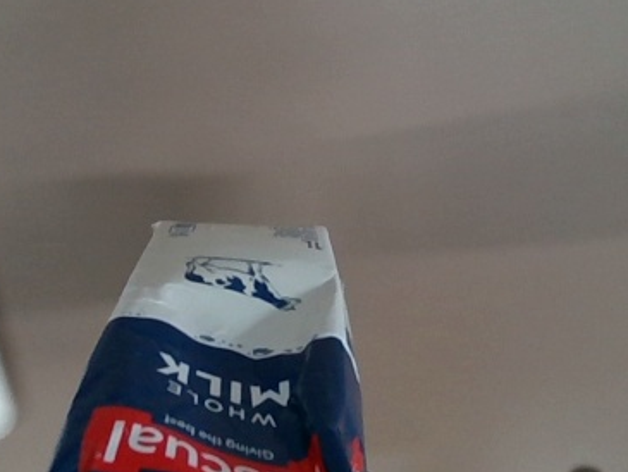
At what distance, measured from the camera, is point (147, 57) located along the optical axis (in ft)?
1.248

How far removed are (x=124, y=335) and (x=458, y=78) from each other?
284mm

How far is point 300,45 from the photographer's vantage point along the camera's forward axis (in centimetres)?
38.3

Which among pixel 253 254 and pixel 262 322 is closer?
pixel 262 322

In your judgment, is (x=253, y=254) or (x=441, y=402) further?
(x=441, y=402)

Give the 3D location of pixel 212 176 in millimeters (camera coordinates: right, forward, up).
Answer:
(-64, 414, 37)

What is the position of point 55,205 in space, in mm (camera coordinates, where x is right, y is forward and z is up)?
(-166, 416, 19)

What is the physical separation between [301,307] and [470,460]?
14.56 inches

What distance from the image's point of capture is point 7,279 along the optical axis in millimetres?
437

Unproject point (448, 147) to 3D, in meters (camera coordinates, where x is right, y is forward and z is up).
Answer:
(0.081, 0.415, 0.054)

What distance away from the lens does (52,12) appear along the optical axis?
367 millimetres

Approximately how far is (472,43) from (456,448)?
0.304 m

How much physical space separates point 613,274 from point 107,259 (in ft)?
1.107

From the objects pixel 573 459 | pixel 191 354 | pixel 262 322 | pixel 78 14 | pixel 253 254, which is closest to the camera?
pixel 191 354

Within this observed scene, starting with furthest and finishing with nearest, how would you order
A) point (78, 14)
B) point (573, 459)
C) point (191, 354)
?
point (573, 459)
point (78, 14)
point (191, 354)

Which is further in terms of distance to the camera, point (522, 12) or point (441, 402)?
point (441, 402)

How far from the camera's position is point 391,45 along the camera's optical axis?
0.387 m

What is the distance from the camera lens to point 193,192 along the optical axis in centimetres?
41.7

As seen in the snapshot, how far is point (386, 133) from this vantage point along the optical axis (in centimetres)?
40.9

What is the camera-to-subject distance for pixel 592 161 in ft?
1.392

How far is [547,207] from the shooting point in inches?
17.16

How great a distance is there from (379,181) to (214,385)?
27.1cm

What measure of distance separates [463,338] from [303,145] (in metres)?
0.182
